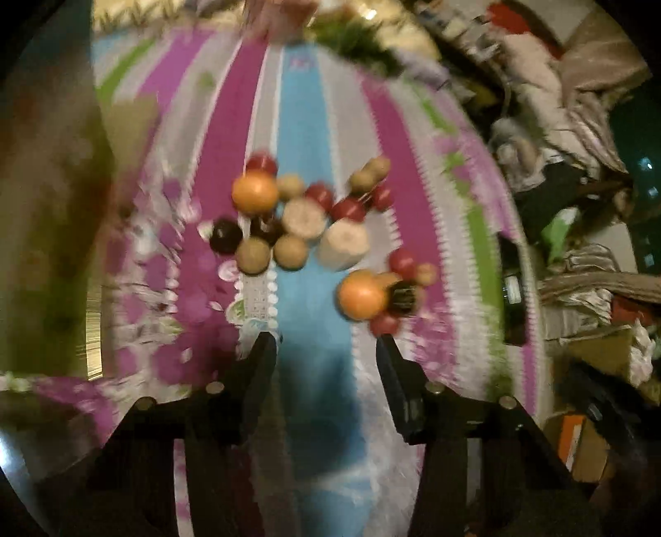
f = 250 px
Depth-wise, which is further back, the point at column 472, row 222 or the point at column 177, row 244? point at column 472, row 222
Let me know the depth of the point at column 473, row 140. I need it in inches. 14.9
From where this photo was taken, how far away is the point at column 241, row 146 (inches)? 7.9
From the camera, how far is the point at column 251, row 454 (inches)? 5.3
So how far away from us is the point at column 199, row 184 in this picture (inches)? 6.9
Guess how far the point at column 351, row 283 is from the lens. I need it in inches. 6.9
